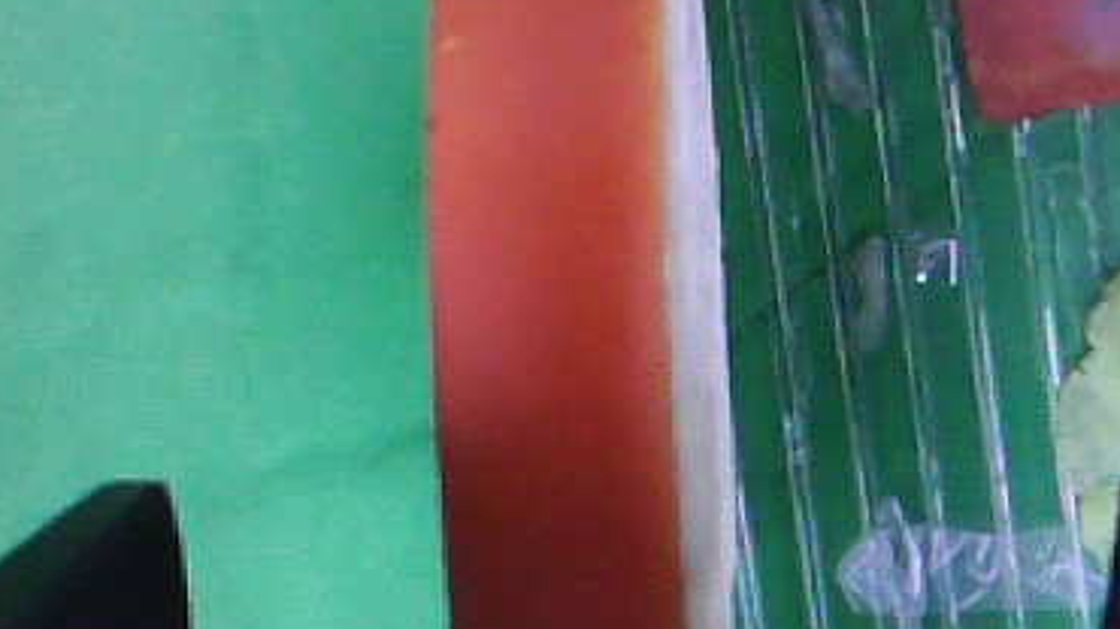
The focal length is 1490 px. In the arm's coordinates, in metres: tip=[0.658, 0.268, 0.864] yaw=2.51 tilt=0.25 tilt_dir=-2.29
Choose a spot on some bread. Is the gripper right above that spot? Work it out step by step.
Bread: pixel (576, 406)
Spot straight below the gripper: (640, 580)
Offset right in the picture ≈ -0.005 m
Offset up in the picture ≈ 0.016 m
Picture right, in the arm's axes = (cos(yaw), sin(yaw)) = (cos(2.51), sin(2.51)) = (-0.807, 0.590)
Picture up, in the arm's axes = (-sin(yaw), cos(yaw)) = (-0.590, -0.807)
Move = offset right × picture right + offset up × picture up = -0.005 × (-0.807, 0.590) + 0.016 × (-0.590, -0.807) = (-0.005, -0.016) m
New position = tip + move = (0.658, 0.268) + (-0.005, -0.016) = (0.653, 0.252) m
Distance to move = √((-0.005)² + (-0.016)²) = 0.017 m
Lined up (within 0.02 m)? 0.017 < 0.02, so yes
